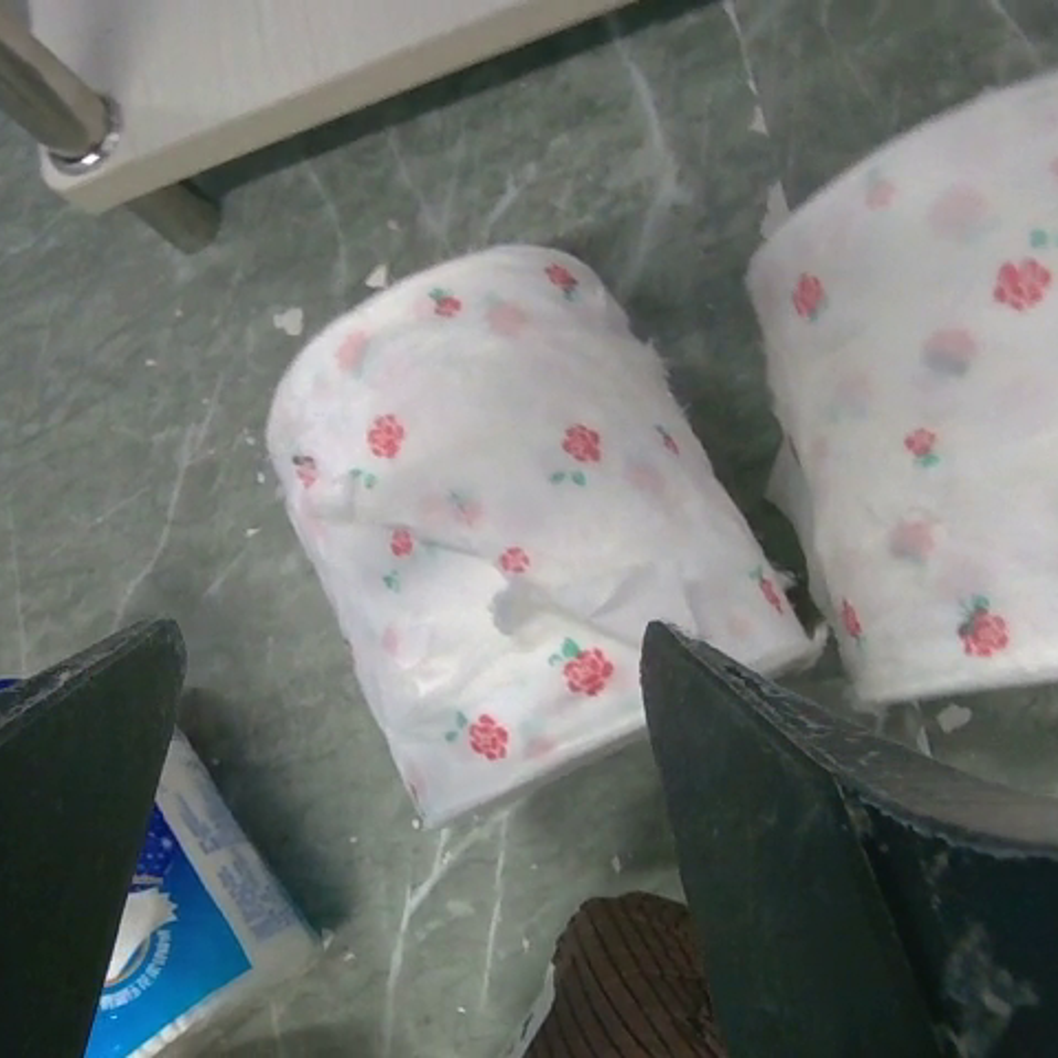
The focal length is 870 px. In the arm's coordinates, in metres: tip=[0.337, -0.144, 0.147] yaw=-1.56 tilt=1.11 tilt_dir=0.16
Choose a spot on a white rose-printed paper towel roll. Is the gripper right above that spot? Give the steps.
White rose-printed paper towel roll: pixel (505, 497)
Where the gripper would land: (488, 656)
Gap right in the image ≈ 0.003 m
Gap up in the image ≈ 0.033 m
Image right, in the arm's axes = (cos(yaw), sin(yaw)) = (cos(-1.56), sin(-1.56)) = (0.011, -1.000)
Image up, in the arm's axes = (-sin(yaw), cos(yaw)) = (1.000, 0.011)
Move = gap right · image right + gap up · image up = 0.003 · (0.011, -1.000) + 0.033 · (1.000, 0.011) = (0.033, -0.003) m
Goal = tip + move = (0.337, -0.144) + (0.033, -0.003) = (0.370, -0.147) m
Distance to move = √(0.033² + (-0.003)²) = 0.033 m
Lined up (within 0.02 m)? 0.033 ≥ 0.02, so no
